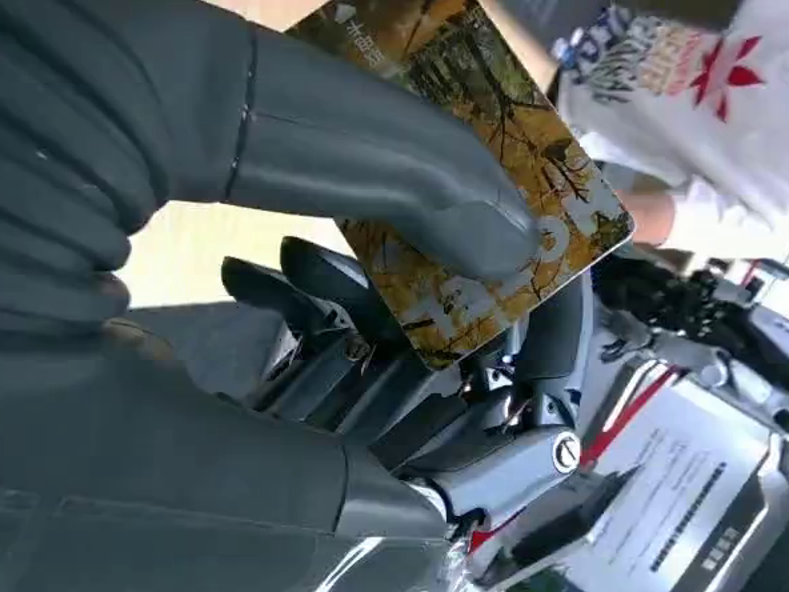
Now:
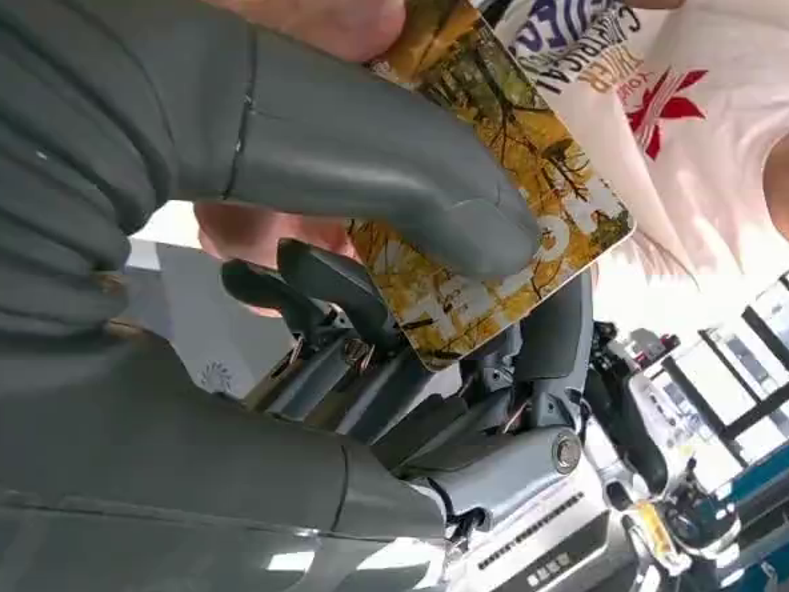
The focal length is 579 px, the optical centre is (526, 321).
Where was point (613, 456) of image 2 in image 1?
[766, 388]
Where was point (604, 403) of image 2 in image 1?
[736, 344]
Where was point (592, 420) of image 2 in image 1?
[733, 365]
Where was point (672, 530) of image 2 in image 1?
out of view
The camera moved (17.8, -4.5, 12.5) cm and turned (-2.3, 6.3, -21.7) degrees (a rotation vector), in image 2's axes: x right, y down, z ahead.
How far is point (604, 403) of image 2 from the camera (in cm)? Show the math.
Match in image 1: (736, 344)
Lens distortion: small
With the camera's turn undone = (736, 344) rotated by (2.3, -6.3, 21.7) degrees = (649, 383)
Shift in x = 649 - 604 = 45 px
Pixels from centre = 649 - 526 = 123 px
Depth = (focal length × move right - pixels from centre × move ahead) / shift = (579 × 17.8 - 123 × 12.5) / 45 = (10306.2 - 1537.5) / 45 = 8768.7 / 45 = 194.9 cm
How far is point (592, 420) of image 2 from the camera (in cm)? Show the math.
Match in image 1: (733, 365)
Lens distortion: small
With the camera's turn undone = (733, 365) rotated by (2.3, -6.3, 21.7) degrees = (639, 400)
Shift in x = 639 - 592 = 47 px
Pixels from centre = 639 - 526 = 113 px
Depth = (focal length × move right - pixels from centre × move ahead) / shift = (579 × 17.8 - 113 × 12.5) / 47 = (10306.2 - 1412.5) / 47 = 8893.7 / 47 = 189.2 cm
